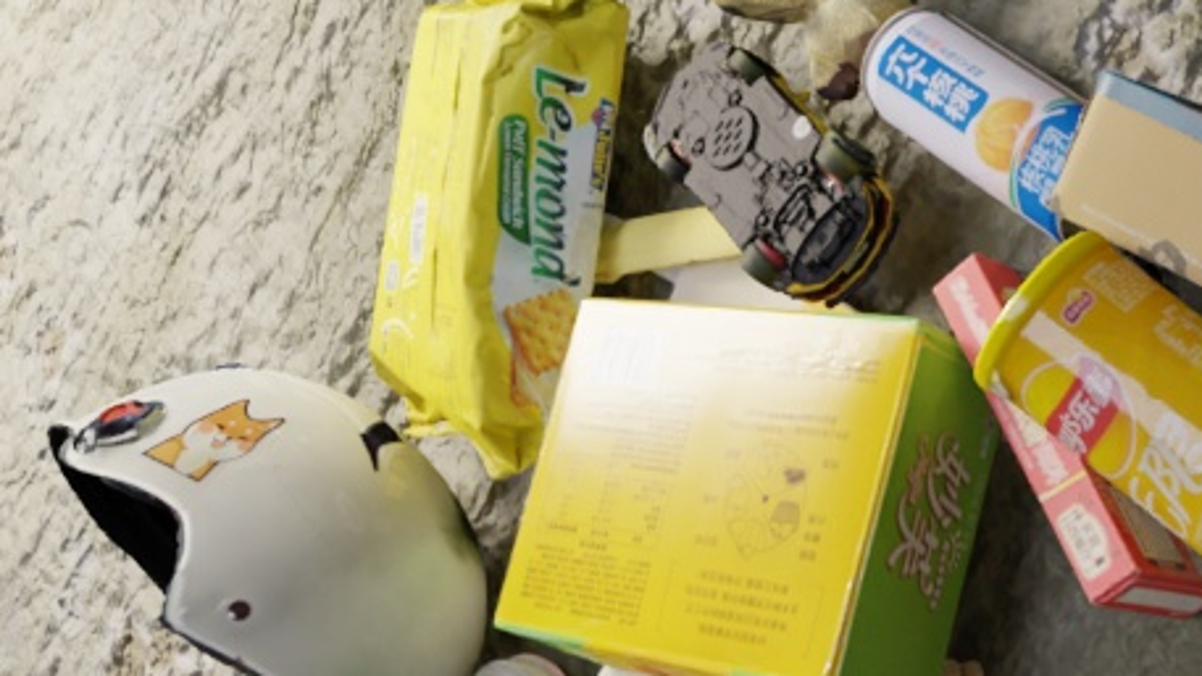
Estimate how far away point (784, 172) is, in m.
1.032
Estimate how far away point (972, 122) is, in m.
0.980
